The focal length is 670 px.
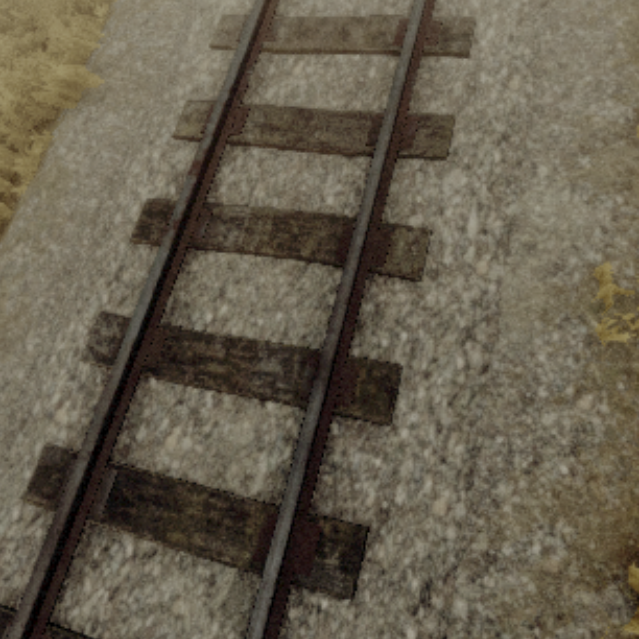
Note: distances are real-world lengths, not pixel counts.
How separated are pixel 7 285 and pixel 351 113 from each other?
11.2 feet

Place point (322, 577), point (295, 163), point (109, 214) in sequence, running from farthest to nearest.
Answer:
point (109, 214) → point (295, 163) → point (322, 577)

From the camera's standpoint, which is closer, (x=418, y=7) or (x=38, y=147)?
(x=418, y=7)

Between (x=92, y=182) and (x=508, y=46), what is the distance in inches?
156

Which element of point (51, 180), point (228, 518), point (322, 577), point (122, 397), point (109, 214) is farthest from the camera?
point (51, 180)

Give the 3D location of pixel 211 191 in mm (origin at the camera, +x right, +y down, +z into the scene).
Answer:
(-901, -1118, 5656)

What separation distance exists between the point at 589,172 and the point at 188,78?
3745 mm

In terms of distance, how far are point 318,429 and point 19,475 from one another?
7.60 feet

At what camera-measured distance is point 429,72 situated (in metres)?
5.43

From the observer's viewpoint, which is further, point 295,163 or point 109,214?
point 109,214

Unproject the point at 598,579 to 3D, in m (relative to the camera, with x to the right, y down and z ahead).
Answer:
(1.66, 1.51, 4.11)

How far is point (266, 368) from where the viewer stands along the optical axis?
4917mm

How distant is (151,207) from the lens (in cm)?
571

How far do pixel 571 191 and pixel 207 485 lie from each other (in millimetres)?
3376

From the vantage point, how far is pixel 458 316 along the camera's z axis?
4715 mm

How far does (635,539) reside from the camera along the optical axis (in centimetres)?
420

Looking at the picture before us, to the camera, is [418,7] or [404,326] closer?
[404,326]

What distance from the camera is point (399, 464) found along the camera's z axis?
176 inches

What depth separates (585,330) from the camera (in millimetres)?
4544

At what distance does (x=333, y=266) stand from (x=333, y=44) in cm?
217

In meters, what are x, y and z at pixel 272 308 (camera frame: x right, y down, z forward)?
(-0.34, -0.12, 5.12)

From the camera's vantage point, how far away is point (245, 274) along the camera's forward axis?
17.4 feet

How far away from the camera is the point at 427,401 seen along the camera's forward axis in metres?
4.57
